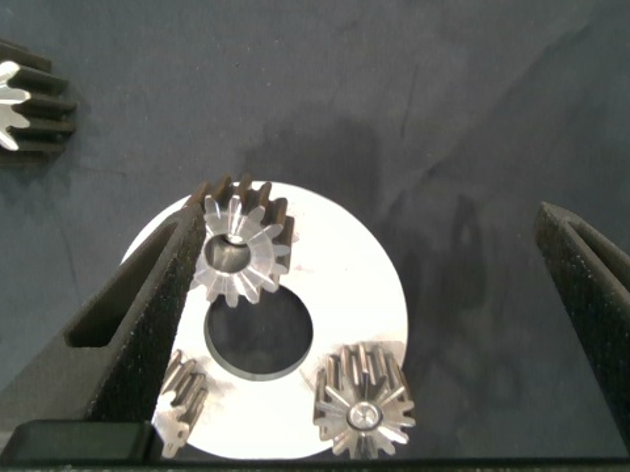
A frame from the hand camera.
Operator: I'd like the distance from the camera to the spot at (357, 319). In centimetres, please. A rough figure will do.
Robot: 20 cm
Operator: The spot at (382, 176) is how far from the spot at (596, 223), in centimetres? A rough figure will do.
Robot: 10 cm
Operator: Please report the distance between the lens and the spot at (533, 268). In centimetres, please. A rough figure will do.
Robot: 20 cm
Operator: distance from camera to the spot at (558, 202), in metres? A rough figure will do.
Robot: 0.19 m
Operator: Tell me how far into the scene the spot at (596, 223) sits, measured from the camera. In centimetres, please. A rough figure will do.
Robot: 19 cm
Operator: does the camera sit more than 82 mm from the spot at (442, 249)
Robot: yep
